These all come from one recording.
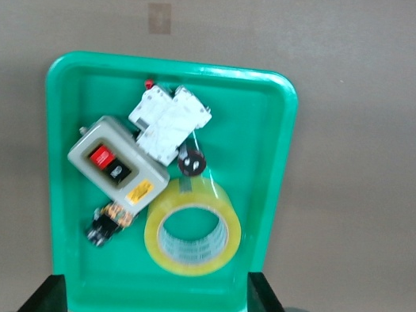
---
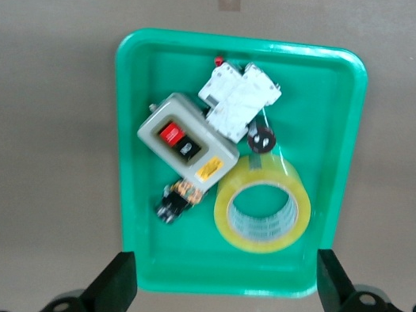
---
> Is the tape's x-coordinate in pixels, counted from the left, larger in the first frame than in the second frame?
no
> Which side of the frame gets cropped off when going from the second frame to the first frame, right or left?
left
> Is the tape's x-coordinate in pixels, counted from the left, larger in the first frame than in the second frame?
no
